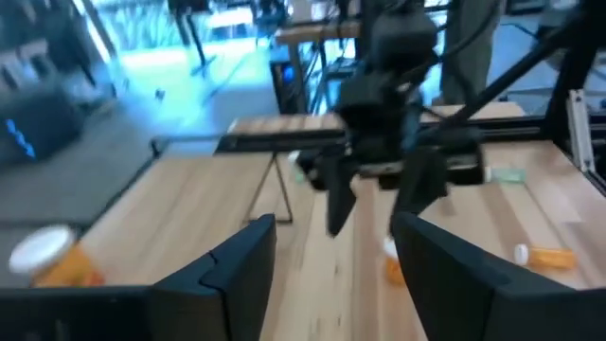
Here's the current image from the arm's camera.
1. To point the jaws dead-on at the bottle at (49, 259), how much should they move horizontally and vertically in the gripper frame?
Shift 0.229 meters to the left and 0.101 meters down.
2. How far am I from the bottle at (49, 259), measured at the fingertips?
I'd put it at 0.278 meters.
